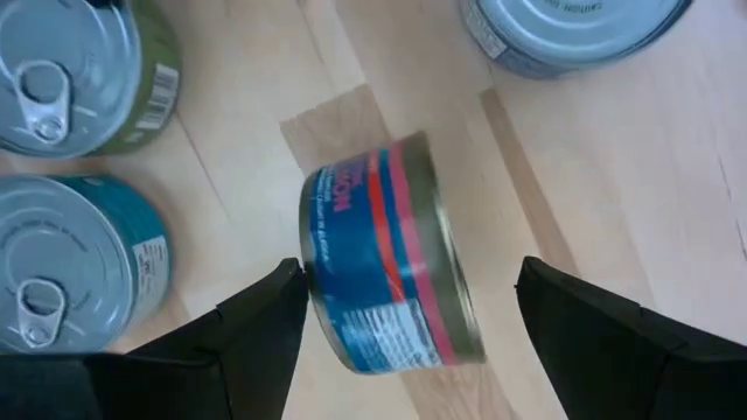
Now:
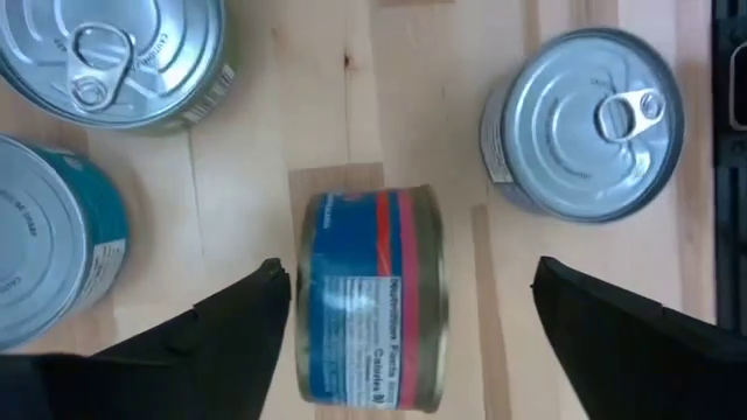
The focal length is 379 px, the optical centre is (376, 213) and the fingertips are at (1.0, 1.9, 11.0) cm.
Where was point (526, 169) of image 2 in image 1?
[520, 28]
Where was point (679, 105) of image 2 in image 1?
out of view
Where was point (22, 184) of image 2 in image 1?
[61, 213]
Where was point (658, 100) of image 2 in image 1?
out of view
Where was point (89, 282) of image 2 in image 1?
[142, 280]
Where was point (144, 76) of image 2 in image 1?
[87, 98]
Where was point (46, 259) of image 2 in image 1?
[102, 268]
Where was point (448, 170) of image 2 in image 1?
[440, 64]
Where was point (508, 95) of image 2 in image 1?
out of view
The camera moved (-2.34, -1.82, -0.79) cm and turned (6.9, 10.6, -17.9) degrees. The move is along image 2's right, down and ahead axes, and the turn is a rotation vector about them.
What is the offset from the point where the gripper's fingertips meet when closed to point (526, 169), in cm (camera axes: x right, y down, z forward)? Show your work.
In image 1: (520, 28)
Lens distortion: small
Corrected for the turn = (520, 28) rotated by (-6.9, -10.6, 17.9) degrees = (478, 127)
Shift in x = 478 - 526 = -48 px
Pixels from centre = 478 - 376 = 102 px
Depth = (focal length * move right - pixels from centre * move ahead) / shift = (379 * (-2.34) - 102 * (-0.79)) / (-48) = (-886.86 - (-80.58)) / (-48) = -806.28 / (-48) = 16.8 cm
Right of the camera = (x - centre x) * depth / focal length = (526 - 376) * 16.8 / 379 = 6.6 cm
Down from the camera = (y - centre y) * depth / focal length = (169 - 213) * 16.8 / 379 = -2.0 cm
Offset = (right, down, depth) - fingertips = (6.6, -2.0, 16.8) - (1.0, 1.9, 11.0) = (5.6, -3.9, 5.8) cm
Between the fingers? no
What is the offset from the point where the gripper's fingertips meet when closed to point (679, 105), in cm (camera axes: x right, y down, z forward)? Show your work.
In image 1: out of view, so can't triangulate
Depth by eye ≈ 16.9 cm
Right of the camera ≈ 13.7 cm
Down from the camera ≈ -4.9 cm
Offset = (right, down, depth) - fingertips = (13.7, -4.9, 16.9) - (1.0, 1.9, 11.0) = (12.7, -6.8, 5.9) cm
Between the fingers? no
